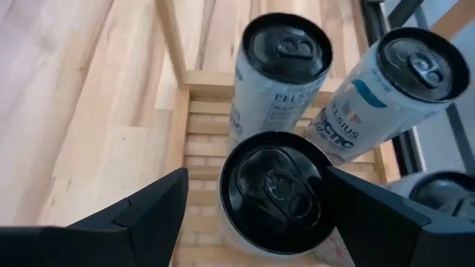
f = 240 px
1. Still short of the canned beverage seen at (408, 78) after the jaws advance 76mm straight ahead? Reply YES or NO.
NO
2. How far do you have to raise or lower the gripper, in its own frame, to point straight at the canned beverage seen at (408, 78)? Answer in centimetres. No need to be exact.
4cm up
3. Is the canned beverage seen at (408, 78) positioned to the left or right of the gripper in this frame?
right
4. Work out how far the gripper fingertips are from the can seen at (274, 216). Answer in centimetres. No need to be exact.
2cm
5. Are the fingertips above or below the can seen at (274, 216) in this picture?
above
